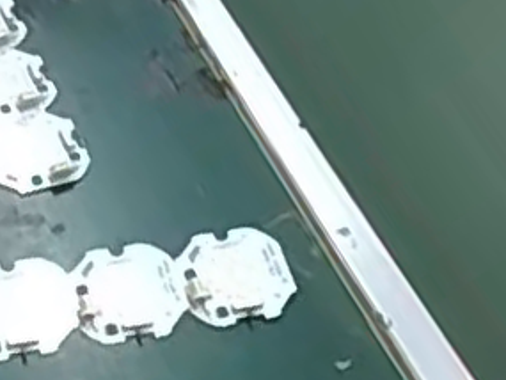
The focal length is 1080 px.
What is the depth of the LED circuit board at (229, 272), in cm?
46.8
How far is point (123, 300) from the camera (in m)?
0.455
